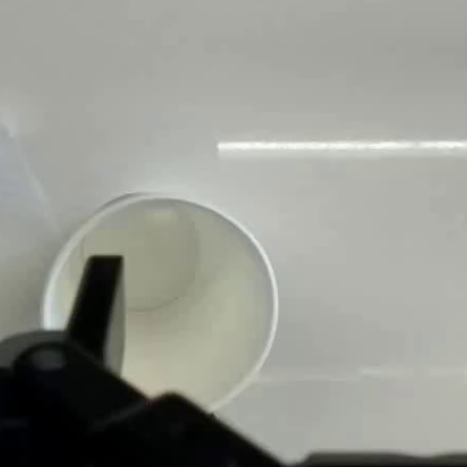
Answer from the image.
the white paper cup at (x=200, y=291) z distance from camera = 38 centimeters.
